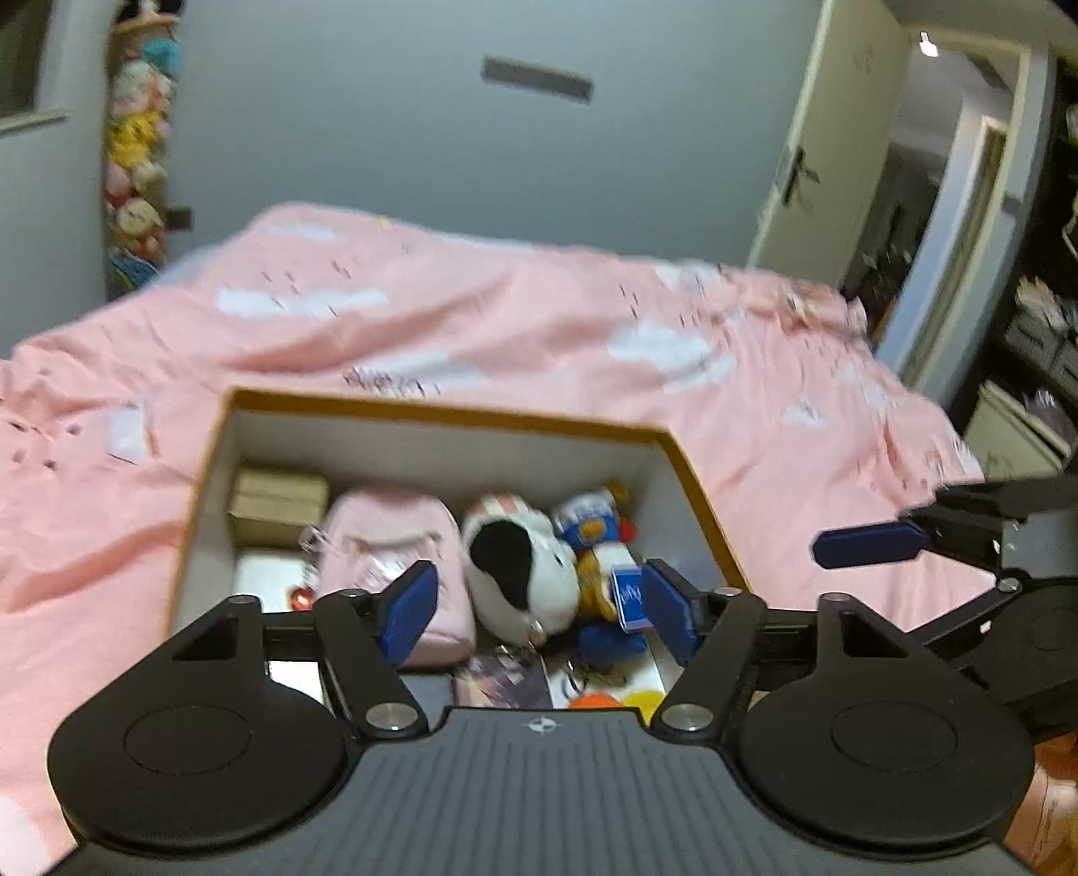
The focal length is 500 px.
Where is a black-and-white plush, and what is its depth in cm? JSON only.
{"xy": [519, 559], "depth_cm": 27.6}
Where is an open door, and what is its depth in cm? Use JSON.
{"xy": [835, 135], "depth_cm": 154.0}
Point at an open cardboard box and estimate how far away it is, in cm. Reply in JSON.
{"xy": [445, 412], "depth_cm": 29.9}
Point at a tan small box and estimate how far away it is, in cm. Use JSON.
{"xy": [279, 505], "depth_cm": 26.9}
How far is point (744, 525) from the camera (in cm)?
36.1
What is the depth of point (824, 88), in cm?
137.9
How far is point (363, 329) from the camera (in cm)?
49.7
